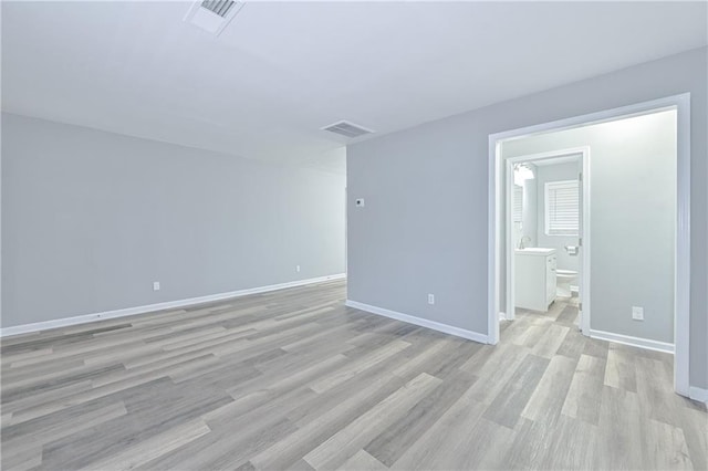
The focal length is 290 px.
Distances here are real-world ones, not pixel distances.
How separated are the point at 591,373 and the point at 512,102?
268 cm

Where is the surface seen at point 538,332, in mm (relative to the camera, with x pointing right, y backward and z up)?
(2240, -3549, -1177)

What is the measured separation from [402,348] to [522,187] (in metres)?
4.18

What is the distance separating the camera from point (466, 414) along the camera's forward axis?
6.52 ft

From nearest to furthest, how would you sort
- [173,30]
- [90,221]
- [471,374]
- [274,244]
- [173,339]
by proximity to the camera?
[173,30]
[471,374]
[173,339]
[90,221]
[274,244]

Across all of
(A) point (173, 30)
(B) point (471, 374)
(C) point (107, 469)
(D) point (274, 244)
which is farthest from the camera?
(D) point (274, 244)

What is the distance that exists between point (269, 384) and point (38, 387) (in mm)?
1843

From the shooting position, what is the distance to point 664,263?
3006mm

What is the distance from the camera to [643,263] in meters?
3.12

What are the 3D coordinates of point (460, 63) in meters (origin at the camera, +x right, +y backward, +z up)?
(0.87, -2.38, 1.41)

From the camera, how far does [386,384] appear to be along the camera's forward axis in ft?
7.81

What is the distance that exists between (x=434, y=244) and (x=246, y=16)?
2965mm

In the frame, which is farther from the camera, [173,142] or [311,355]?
[173,142]

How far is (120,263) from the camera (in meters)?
4.23

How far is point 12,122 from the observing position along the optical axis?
3.49m

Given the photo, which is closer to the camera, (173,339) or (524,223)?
(173,339)

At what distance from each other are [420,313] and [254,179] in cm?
400

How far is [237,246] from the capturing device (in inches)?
217

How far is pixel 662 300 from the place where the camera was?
3.02 m

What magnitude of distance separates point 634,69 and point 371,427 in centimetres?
344

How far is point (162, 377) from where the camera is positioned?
2.49m

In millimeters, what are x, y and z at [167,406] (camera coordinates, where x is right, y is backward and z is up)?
(-1334, -2088, -1223)

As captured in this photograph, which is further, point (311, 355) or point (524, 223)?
point (524, 223)
